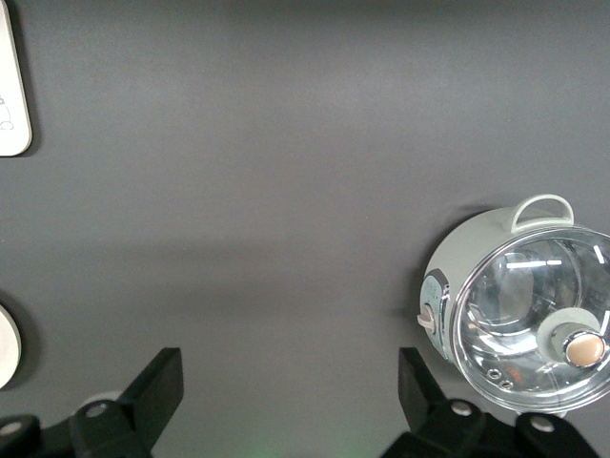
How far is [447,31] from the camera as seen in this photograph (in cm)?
47.9

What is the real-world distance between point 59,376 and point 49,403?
0.058m

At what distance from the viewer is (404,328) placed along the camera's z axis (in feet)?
1.901

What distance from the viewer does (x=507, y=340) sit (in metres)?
0.530

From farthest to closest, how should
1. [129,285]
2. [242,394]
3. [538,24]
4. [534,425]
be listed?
[242,394] → [129,285] → [538,24] → [534,425]

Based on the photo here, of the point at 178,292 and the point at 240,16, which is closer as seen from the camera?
the point at 240,16

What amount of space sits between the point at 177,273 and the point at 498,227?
0.454 m

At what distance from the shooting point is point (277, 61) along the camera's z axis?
49.1cm

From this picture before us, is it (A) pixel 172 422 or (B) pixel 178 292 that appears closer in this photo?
(B) pixel 178 292

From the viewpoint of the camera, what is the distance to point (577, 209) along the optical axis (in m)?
0.530

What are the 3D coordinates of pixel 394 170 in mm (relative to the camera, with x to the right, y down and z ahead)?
(123, -85, 522)

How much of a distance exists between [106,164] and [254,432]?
0.495 m

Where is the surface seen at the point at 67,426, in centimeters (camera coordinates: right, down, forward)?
(-7.0, 5.7, 10.7)

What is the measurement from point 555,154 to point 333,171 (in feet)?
1.025

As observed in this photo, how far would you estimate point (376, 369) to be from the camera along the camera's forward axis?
598 millimetres

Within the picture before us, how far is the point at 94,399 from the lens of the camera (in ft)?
2.032

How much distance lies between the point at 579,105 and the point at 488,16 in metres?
0.174

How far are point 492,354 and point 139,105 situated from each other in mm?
591

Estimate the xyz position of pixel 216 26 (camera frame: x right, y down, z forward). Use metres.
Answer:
(-0.119, -0.269, 0.483)

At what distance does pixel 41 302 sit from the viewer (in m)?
0.581

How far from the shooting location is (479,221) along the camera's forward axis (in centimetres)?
49.4

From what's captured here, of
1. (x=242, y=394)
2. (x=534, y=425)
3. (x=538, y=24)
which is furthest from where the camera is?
(x=242, y=394)

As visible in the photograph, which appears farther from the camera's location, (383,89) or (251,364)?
(251,364)
